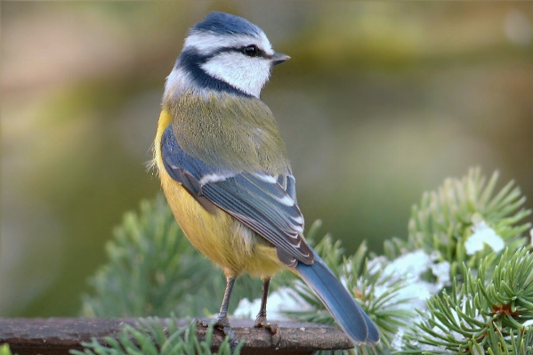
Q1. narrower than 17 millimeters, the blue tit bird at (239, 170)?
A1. no

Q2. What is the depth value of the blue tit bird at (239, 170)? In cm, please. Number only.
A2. 29.2

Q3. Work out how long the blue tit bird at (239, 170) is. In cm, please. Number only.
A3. 10.6

